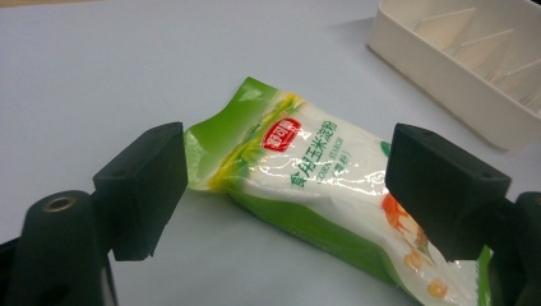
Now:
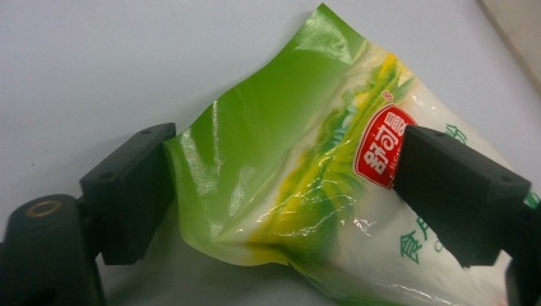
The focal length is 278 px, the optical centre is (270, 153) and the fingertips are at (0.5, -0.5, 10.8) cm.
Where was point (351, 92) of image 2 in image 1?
[261, 115]
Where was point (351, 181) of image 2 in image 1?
[258, 152]
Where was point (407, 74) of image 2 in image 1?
[300, 101]
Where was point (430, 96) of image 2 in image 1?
[315, 108]
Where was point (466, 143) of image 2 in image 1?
[335, 129]
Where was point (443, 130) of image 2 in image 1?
[319, 123]
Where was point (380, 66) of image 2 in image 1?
[282, 101]
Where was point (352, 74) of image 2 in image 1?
[267, 107]
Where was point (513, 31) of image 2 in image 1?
[395, 62]
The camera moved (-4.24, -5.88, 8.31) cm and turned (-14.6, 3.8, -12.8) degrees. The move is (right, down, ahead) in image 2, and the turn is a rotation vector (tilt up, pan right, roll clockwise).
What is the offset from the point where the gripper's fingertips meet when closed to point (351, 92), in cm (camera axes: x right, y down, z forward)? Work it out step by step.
Same point in image 1: (261, 115)
Lens distortion: small
Without the rotation = (261, 115) rotated by (14.6, -3.8, 12.8) degrees = (259, 36)
Shift in x = 259 - 351 = -92 px
Pixels from centre = 259 - 270 = -11 px
Depth = (focal length × move right - pixels from centre × move ahead) / shift = (278 × (-4.24) - (-11) × 8.31) / (-92) = (-1178.72 - (-91.41)) / (-92) = -1087.31 / (-92) = 11.8 cm
Right of the camera = (x - centre x) × depth / focal length = (351 - 270) × 11.8 / 278 = 3.4 cm
Down from the camera = (y - centre y) × depth / focal length = (92 - 153) × 11.8 / 278 = -2.6 cm
Offset = (right, down, depth) - fingertips = (3.4, -2.6, 11.8) - (0.5, -0.5, 10.8) = (2.9, -2.1, 1.0) cm
Between the fingers? no
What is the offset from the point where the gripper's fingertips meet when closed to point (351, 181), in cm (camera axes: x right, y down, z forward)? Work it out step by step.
Same point in image 1: (258, 152)
Lens distortion: small
Without the rotation = (258, 152) rotated by (14.6, -3.8, 12.8) degrees = (247, 75)
Shift in y = 75 - 181 = -106 px
Pixels from centre = 75 - 153 = -78 px
Depth = (focal length × move down - pixels from centre × move ahead) / shift = (278 × (-5.88) - (-78) × 8.31) / (-106) = (-1634.64 - (-648.18)) / (-106) = -986.46 / (-106) = 9.3 cm
Right of the camera = (x - centre x) × depth / focal length = (351 - 270) × 9.3 / 278 = 2.7 cm
Down from the camera = (y - centre y) × depth / focal length = (181 - 153) × 9.3 / 278 = 0.9 cm
Offset = (right, down, depth) - fingertips = (2.7, 0.9, 9.3) - (0.5, -0.5, 10.8) = (2.2, 1.4, -1.5) cm
Between the fingers? maybe
